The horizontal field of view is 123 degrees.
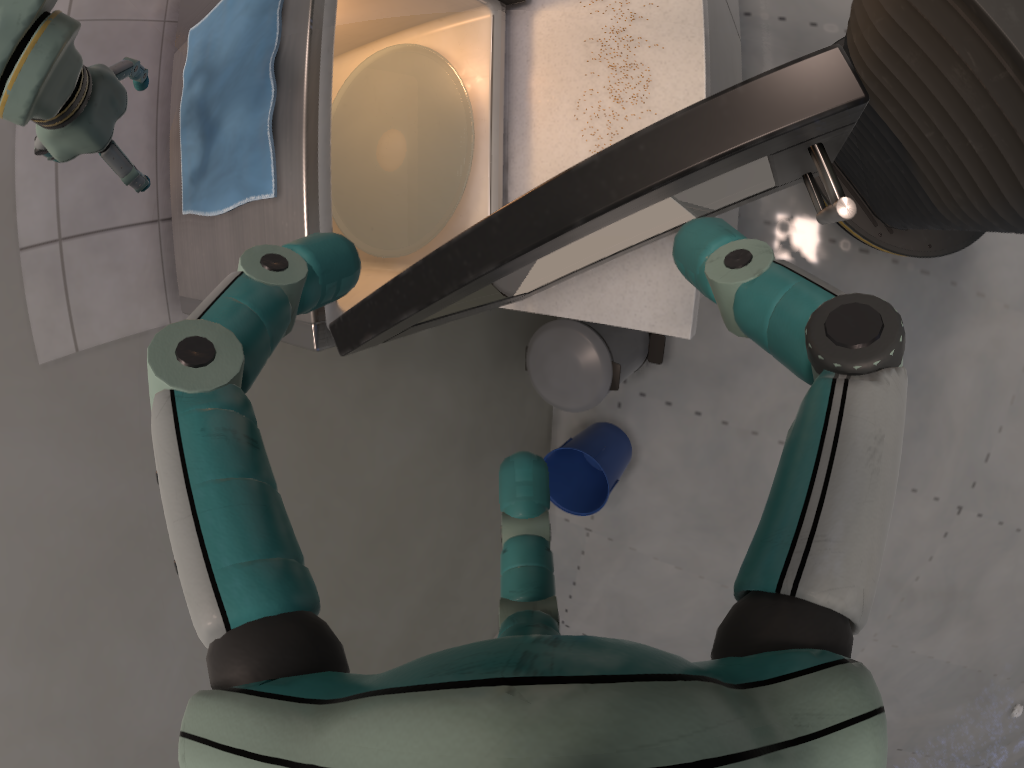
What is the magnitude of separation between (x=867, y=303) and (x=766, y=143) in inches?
5.75

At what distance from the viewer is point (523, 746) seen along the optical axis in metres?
0.02

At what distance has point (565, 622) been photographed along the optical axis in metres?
2.04

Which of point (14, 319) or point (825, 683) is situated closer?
point (825, 683)

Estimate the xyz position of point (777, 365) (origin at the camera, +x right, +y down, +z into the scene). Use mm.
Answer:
(775, -54, 1241)

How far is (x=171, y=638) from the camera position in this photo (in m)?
0.60

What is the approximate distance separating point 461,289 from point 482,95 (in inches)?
13.58

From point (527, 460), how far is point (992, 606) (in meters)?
2.01

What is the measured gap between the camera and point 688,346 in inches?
54.33

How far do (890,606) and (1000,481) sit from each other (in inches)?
23.23

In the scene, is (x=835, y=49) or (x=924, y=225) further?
(x=924, y=225)

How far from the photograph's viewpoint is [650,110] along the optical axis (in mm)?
428

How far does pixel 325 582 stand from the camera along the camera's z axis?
922 mm

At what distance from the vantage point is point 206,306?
0.08 m

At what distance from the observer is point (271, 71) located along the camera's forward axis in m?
0.30

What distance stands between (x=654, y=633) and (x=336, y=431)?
162.3 cm

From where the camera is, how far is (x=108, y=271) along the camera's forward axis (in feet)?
1.51

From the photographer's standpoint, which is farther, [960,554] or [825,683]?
[960,554]

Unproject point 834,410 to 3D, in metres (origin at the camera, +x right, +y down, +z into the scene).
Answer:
(0.045, 0.004, 0.056)

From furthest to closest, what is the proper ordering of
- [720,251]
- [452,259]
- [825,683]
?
[452,259], [720,251], [825,683]

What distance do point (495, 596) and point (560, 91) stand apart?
1.64 m

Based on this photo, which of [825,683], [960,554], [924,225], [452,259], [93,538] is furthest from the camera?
[960,554]

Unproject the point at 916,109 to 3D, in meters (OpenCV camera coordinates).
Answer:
(0.392, -0.266, 0.286)
